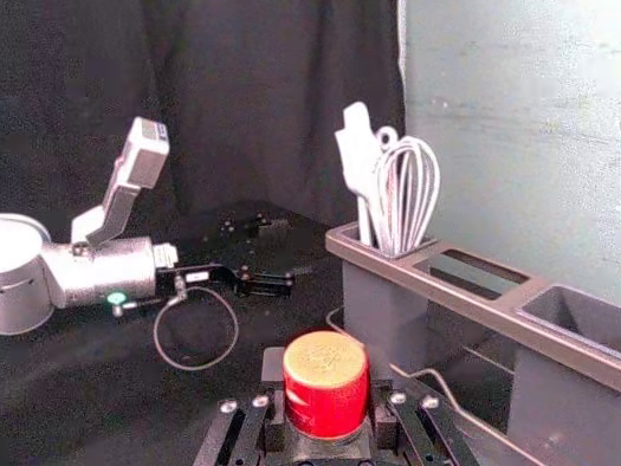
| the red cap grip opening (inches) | 1.0 |
